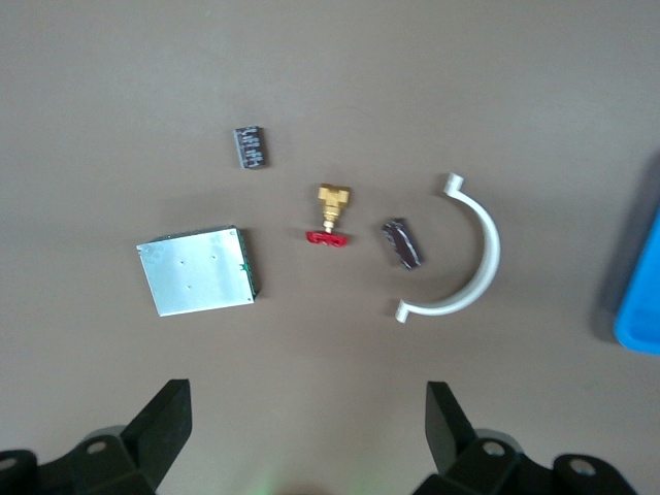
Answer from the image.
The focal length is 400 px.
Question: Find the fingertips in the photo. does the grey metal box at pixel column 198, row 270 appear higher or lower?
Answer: Higher.

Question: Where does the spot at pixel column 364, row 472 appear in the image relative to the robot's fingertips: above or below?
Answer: Below.

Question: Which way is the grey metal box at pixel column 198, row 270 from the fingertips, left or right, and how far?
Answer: Left by 15.9 cm.

